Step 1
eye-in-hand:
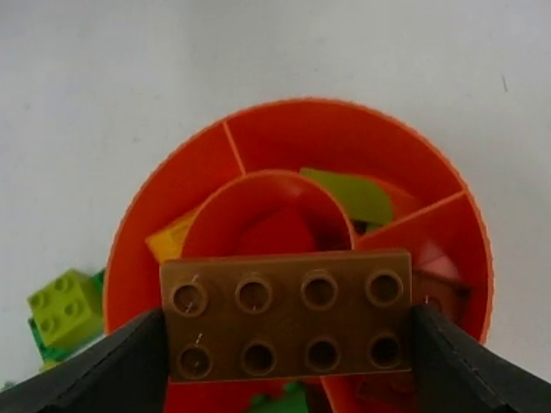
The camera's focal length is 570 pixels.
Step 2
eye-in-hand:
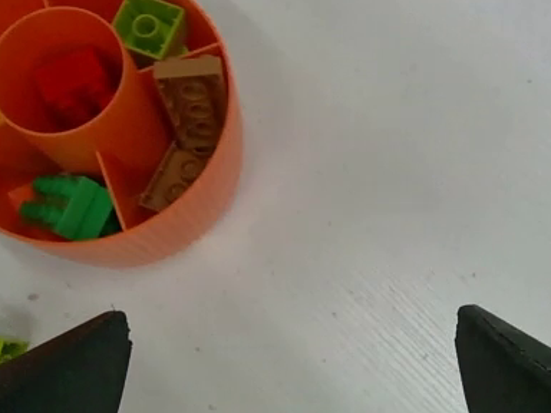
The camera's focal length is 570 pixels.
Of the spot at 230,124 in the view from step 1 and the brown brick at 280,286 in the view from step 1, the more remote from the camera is the spot at 230,124 in the view from step 1.
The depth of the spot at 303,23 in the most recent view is 39.4cm.
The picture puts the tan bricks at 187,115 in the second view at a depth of 30.7cm.
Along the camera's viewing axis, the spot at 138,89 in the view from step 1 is 38.6cm out.
